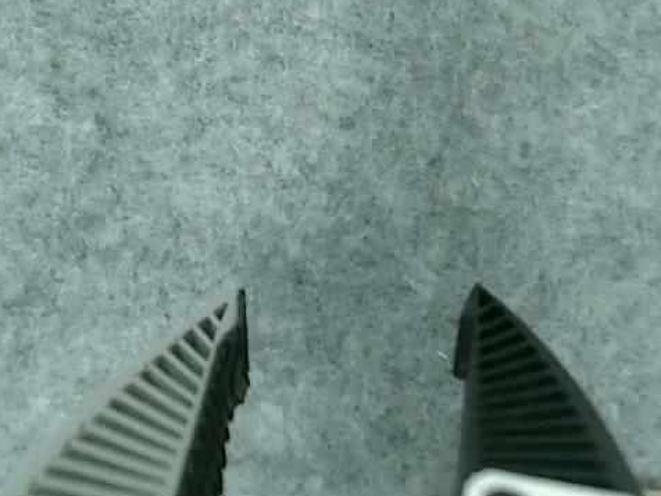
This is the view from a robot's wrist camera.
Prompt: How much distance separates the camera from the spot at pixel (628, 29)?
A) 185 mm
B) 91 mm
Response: A

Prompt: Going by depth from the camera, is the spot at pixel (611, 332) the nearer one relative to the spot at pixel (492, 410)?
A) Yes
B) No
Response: B

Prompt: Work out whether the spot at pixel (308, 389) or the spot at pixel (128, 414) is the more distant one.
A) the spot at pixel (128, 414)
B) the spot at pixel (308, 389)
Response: B

